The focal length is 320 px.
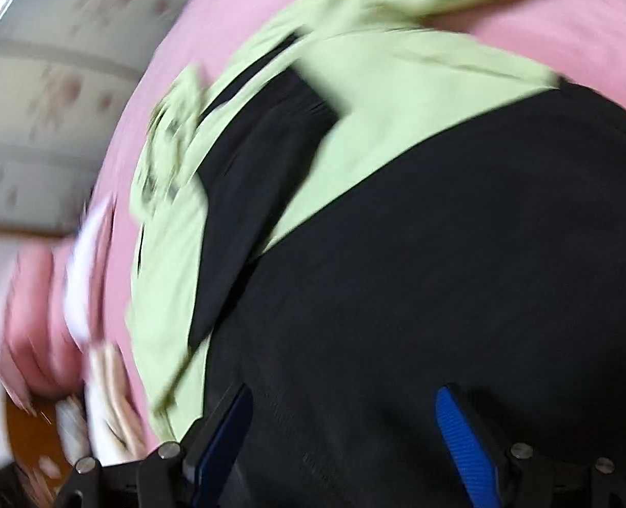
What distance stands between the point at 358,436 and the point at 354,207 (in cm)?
13.5

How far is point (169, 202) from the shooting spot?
39.3 centimetres

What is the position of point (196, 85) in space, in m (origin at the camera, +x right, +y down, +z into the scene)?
(-0.179, -0.262, 0.408)

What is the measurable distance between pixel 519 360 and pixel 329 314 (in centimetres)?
11.0

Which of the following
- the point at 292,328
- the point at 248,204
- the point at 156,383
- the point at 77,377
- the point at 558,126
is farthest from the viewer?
the point at 77,377

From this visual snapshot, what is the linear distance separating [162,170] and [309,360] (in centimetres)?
39.6

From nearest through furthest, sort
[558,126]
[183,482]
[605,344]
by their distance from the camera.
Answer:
[183,482] < [605,344] < [558,126]

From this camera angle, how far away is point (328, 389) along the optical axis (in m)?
0.176

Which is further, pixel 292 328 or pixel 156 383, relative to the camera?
pixel 156 383

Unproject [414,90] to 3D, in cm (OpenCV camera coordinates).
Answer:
(5.9, -10.5, 17.1)

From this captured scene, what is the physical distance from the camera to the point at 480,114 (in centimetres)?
13.8

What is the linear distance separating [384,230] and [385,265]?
0.019 m

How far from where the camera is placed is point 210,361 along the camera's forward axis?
0.902ft

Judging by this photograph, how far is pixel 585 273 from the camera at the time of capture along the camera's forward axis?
96mm

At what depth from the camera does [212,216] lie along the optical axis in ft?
1.033

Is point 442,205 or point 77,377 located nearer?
point 442,205

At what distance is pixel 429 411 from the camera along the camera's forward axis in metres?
0.133

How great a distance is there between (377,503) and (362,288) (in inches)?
5.19

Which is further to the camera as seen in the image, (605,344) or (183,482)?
(605,344)

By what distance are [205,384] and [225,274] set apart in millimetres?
112

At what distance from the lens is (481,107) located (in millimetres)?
139

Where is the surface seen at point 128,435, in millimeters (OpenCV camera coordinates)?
(-347, 307, 429)

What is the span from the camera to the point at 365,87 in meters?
0.196
